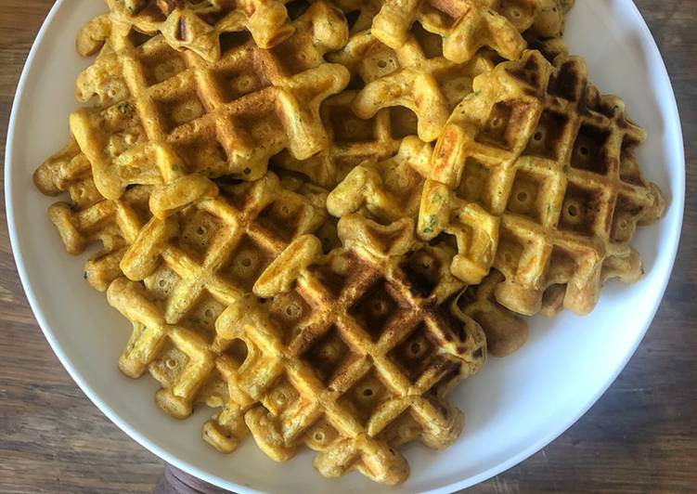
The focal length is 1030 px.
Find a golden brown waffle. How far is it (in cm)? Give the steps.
Location: (350, 351)
Edges: (222, 448), (447, 270)
Size in the image = √((447 - 222)² + (448 - 270)²) = 287 px
Physical size ≈ 11.0 cm
Distance from the camera = focal length · physical size / size in the image = 1030 · 11.0 / 287 = 39.5 cm
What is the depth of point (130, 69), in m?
0.402
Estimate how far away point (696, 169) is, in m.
0.496
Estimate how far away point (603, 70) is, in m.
0.420
